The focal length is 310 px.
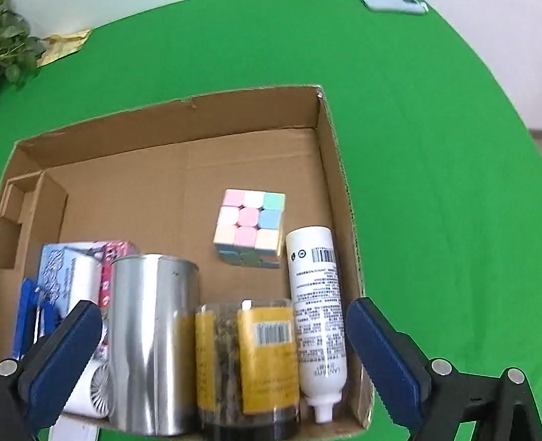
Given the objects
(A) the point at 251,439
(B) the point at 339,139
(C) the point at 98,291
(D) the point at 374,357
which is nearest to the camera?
(D) the point at 374,357

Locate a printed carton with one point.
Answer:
(56, 266)

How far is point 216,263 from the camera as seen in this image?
1.049ft

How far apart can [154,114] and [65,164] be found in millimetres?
192

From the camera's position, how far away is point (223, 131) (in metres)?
0.38

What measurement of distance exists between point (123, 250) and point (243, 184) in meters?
0.16

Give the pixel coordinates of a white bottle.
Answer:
[316, 315]

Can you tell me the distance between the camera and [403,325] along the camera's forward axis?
29.5 centimetres

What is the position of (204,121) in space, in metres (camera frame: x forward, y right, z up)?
(0.364, -0.081, 0.125)

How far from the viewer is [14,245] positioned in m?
0.32

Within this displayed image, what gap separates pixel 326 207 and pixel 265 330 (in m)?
0.17

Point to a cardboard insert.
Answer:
(21, 215)

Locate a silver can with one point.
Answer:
[151,340]

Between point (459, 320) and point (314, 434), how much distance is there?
0.20m

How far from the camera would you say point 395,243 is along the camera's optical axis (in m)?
0.33

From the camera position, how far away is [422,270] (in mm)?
315

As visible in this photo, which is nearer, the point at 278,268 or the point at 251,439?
the point at 251,439

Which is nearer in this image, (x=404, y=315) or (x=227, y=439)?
(x=227, y=439)

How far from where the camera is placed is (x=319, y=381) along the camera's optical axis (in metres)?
0.23

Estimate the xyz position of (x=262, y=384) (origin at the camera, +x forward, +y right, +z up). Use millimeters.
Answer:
(207, -2, -122)

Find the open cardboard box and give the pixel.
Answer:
(337, 185)

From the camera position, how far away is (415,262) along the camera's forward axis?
1.050 feet

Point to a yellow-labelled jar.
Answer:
(251, 366)
